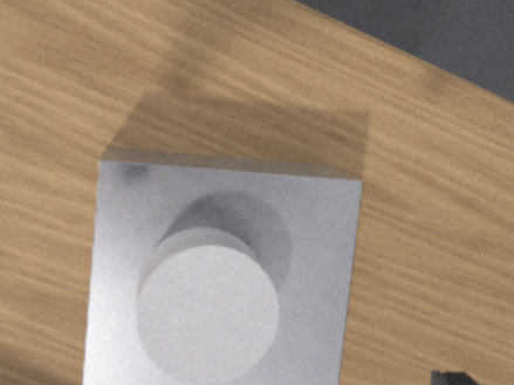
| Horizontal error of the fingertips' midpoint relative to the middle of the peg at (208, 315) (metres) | 0.006 |
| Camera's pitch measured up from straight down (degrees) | 13 |
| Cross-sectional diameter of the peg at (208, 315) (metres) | 0.042 |
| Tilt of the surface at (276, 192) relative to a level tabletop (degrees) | 0 |
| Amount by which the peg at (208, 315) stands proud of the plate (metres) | 0.025 |
